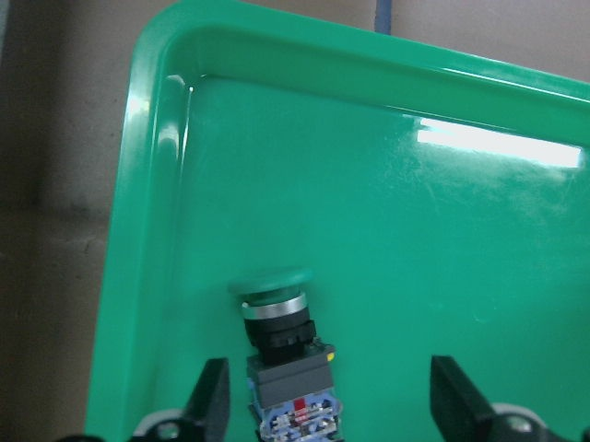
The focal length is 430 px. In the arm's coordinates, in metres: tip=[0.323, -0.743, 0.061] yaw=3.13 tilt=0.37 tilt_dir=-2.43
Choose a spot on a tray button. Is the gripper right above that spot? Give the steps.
Tray button: pixel (281, 345)
Going straight down, the gripper lands at: (307, 364)
Offset right in the image ~ -0.011 m
Offset up in the image ~ 0.008 m
Image right, in the arm's axes = (cos(yaw), sin(yaw)) = (cos(3.13), sin(3.13)) = (-1.000, 0.012)
Image up, in the arm's axes = (-sin(yaw), cos(yaw)) = (-0.012, -1.000)
Move = offset right * image right + offset up * image up = -0.011 * (-1.000, 0.012) + 0.008 * (-0.012, -1.000) = (0.011, -0.008) m
Goal = tip + move = (0.323, -0.743) + (0.011, -0.008) = (0.334, -0.751) m
Distance to move = sqrt(0.011**2 + (-0.008)**2) = 0.014 m
Lined up (within 0.02 m)? 0.014 < 0.02, so yes
